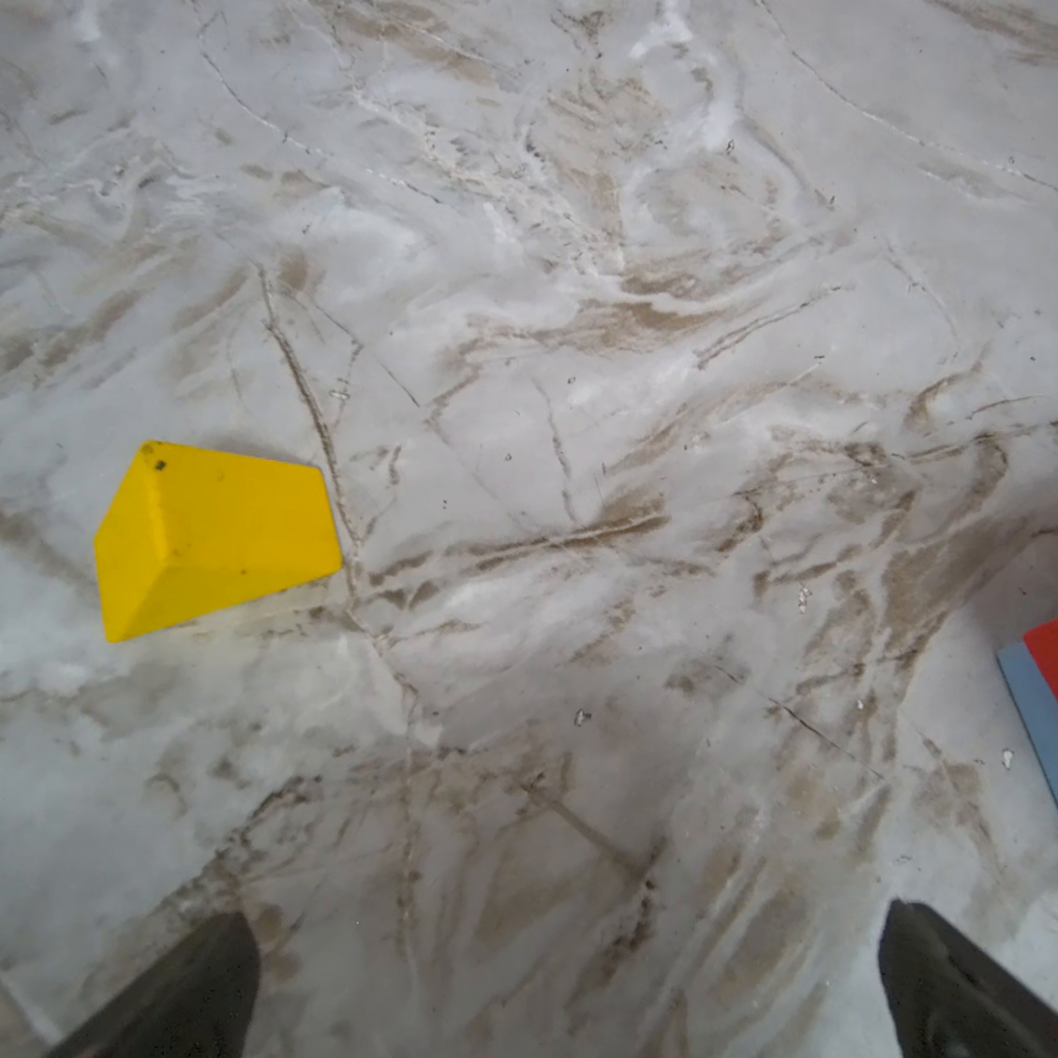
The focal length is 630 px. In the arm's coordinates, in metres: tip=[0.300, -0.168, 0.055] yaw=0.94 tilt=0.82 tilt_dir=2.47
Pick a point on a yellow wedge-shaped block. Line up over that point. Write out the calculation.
Yellow wedge-shaped block: pixel (219, 525)
Going straight down, the gripper lands at: (558, 920)
Error right in the image ≈ -0.077 m
Error up in the image ≈ 0.079 m
Image right, in the arm's axes = (cos(yaw), sin(yaw)) = (cos(0.94), sin(0.94)) = (0.590, 0.808)
Image up, in the arm's axes = (-sin(yaw), cos(yaw)) = (-0.808, 0.590)
Move = error right * image right + error up * image up = -0.077 * (0.590, 0.808) + 0.079 * (-0.808, 0.590) = (-0.109, -0.016) m
Target = tip + move = (0.300, -0.168) + (-0.109, -0.016) = (0.191, -0.184) m
Length of the move = sqrt((-0.109)^2 + (-0.016)^2) = 0.110 m
Lined up before the move (within 0.02 m)? 0.110 >= 0.02, so no
